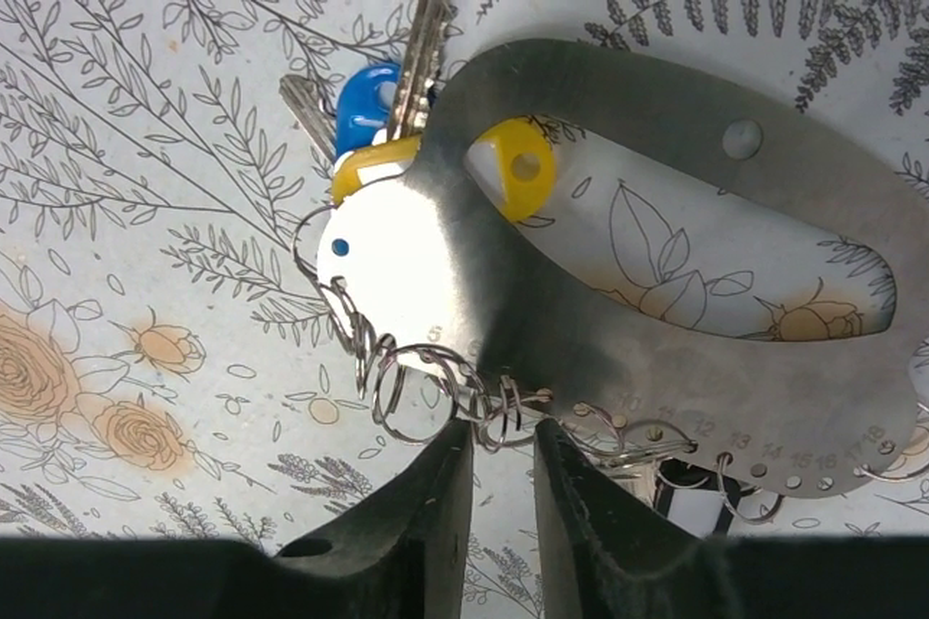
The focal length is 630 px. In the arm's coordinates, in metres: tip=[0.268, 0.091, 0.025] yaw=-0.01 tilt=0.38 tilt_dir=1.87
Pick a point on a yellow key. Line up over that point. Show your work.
Yellow key: at (522, 157)
Where the gripper would land: (505, 412)
Offset right in the picture ≈ 0.003 m
Offset up in the picture ≈ 0.060 m
Picture right, in the arm's axes = (cos(yaw), sin(yaw)) = (cos(-0.01), sin(-0.01)) = (1.000, -0.010)
Picture up, in the arm's axes = (-sin(yaw), cos(yaw)) = (0.010, 1.000)
Move = offset right × picture right + offset up × picture up = 0.003 × (1.000, -0.010) + 0.060 × (0.010, 1.000) = (0.004, 0.060) m
Goal = tip + move = (0.268, 0.091) + (0.004, 0.060) = (0.272, 0.151) m
Distance to move = √(0.004² + 0.060²) = 0.060 m
Lined up to begin with (within 0.02 m)? 0.060 ≥ 0.02, so no
